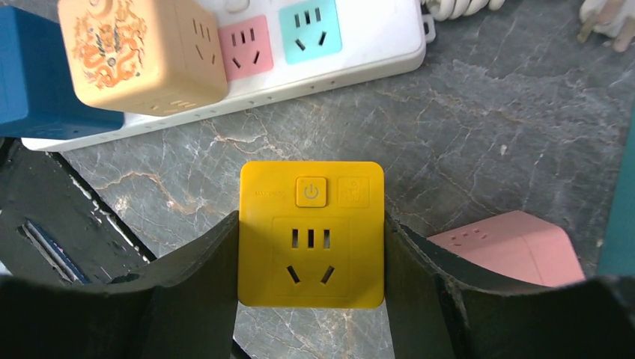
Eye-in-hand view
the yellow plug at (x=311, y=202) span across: 5.7 cm
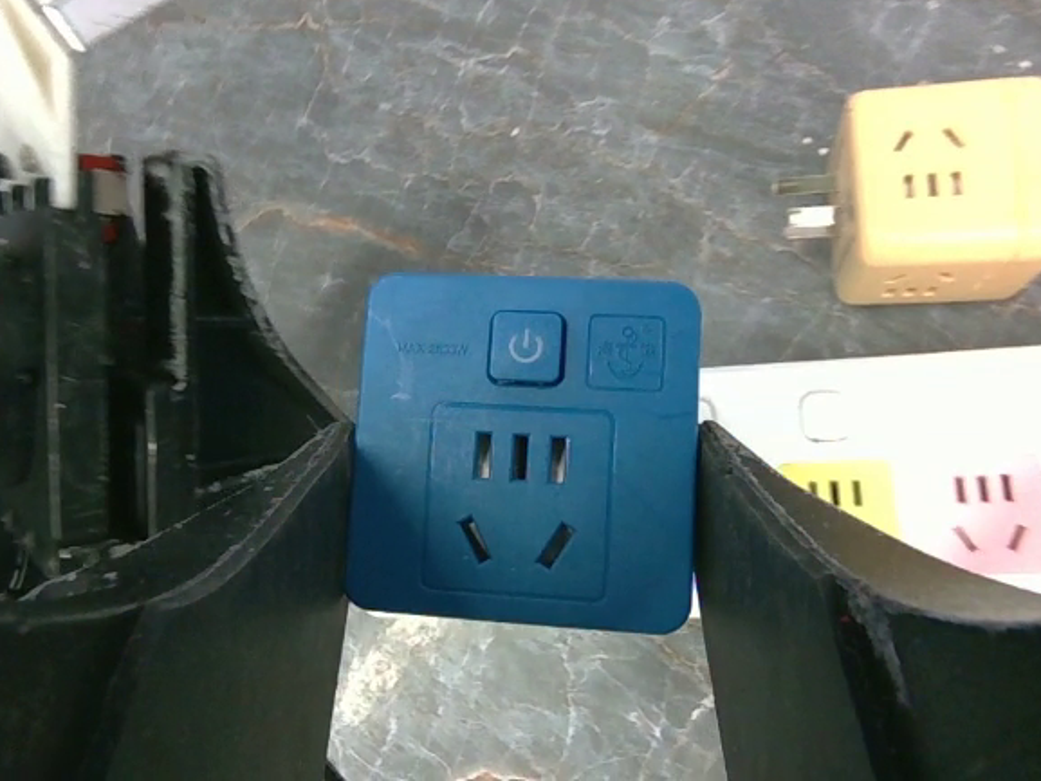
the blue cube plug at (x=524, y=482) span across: 5.7 cm
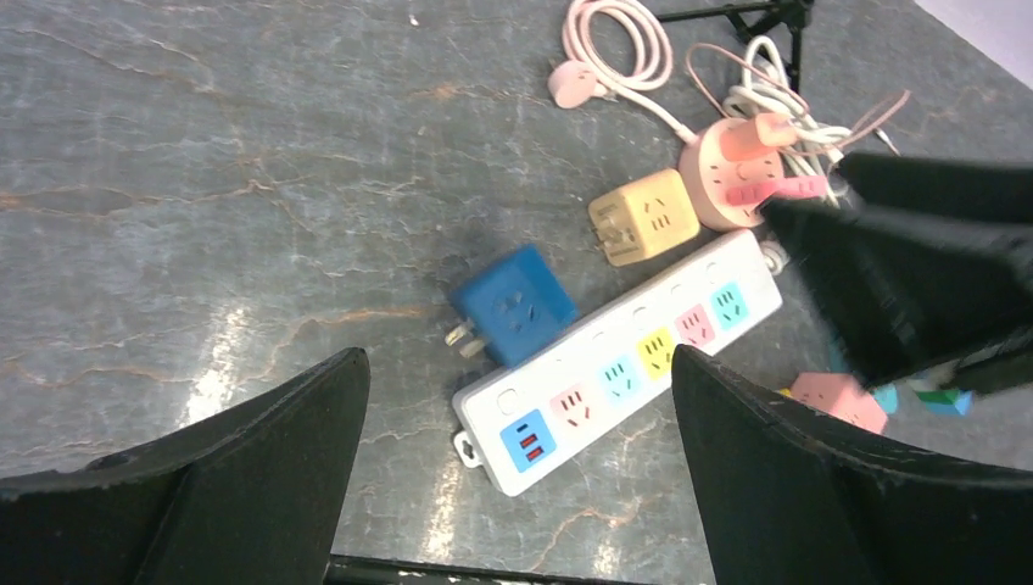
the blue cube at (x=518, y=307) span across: 6.3 cm
